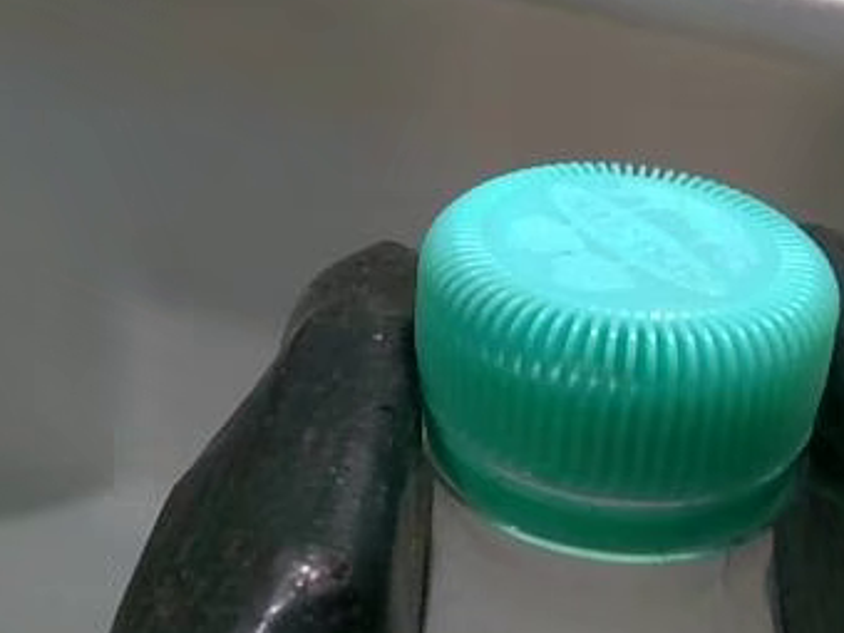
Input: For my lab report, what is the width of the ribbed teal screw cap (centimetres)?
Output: I'd say 2.7 cm.
